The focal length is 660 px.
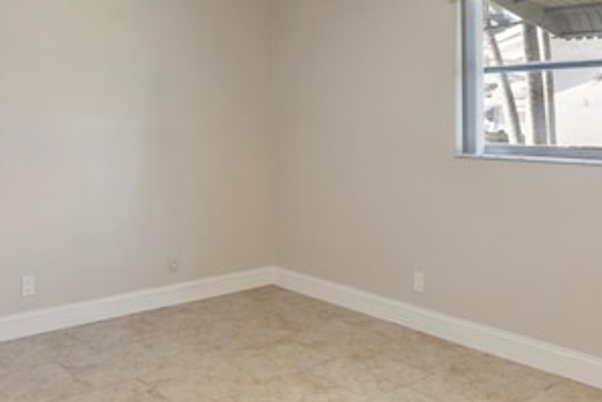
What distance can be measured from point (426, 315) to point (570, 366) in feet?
2.99

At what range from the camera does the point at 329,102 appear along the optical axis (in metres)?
4.67

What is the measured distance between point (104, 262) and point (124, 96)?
3.64 ft

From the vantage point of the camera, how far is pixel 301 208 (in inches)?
198

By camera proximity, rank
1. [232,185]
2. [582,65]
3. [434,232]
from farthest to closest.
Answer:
[232,185] > [434,232] > [582,65]

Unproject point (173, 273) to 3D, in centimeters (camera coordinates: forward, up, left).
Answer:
(475, -50, 91)

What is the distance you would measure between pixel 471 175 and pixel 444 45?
2.57ft

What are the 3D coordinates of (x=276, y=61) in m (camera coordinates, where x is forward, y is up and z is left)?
(5.08, 1.09, 0.19)

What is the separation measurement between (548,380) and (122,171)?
2.85m

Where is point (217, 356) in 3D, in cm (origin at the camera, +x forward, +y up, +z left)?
(375, -84, 46)

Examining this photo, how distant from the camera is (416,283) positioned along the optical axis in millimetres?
4190

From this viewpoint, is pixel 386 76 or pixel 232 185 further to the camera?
pixel 232 185

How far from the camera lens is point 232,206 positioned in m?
5.03

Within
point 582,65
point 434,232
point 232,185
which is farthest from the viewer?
point 232,185

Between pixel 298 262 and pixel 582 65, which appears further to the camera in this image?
pixel 298 262

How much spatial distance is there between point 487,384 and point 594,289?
2.32ft

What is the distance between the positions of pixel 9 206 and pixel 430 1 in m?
2.82

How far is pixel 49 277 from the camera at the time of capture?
4.18m

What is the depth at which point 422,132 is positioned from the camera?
13.3 feet

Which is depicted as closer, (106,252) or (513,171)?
(513,171)

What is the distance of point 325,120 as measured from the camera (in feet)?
15.5

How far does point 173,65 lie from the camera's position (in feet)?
15.1

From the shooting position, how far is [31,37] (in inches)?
155
